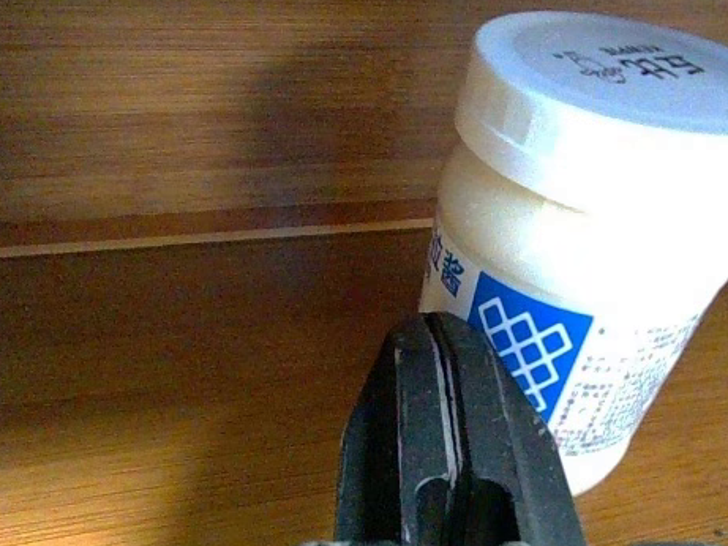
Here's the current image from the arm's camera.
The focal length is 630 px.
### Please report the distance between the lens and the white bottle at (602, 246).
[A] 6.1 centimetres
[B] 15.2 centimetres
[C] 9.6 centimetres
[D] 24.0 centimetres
[C] 9.6 centimetres

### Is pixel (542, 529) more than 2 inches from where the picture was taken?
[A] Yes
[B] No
[A] Yes

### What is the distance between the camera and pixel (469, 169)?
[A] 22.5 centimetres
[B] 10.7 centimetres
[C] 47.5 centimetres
[B] 10.7 centimetres

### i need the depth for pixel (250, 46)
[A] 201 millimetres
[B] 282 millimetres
[A] 201 millimetres

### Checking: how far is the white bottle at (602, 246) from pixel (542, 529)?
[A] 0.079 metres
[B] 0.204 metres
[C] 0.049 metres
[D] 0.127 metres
[C] 0.049 metres

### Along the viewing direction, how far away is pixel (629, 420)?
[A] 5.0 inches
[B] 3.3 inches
[A] 5.0 inches

